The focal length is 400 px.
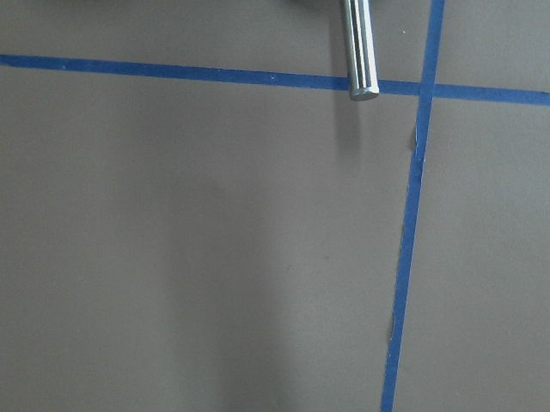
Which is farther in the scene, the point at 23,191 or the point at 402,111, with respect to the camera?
the point at 23,191

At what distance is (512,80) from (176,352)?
345 mm

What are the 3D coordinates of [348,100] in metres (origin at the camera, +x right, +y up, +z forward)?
(0.056, 0.080, 0.307)

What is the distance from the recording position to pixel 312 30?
303 millimetres

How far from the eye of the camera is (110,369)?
0.34 metres

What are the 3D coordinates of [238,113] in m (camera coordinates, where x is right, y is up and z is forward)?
(-0.030, 0.072, 0.314)

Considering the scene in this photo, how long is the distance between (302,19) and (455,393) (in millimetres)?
325

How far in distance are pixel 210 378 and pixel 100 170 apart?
0.652 ft

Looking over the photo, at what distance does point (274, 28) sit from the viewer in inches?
11.99

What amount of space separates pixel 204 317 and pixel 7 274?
6.91 inches

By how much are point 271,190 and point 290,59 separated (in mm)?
102

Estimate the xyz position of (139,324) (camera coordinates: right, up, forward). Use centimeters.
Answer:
(-11.6, -10.2, 33.8)

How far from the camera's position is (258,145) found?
1.035 feet

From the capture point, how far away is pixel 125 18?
1.020 ft

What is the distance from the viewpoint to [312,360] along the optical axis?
1.090 feet

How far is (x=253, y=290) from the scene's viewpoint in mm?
329

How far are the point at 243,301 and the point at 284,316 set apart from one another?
0.04m

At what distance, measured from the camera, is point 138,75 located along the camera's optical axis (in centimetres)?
31.5

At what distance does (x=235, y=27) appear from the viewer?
306 mm
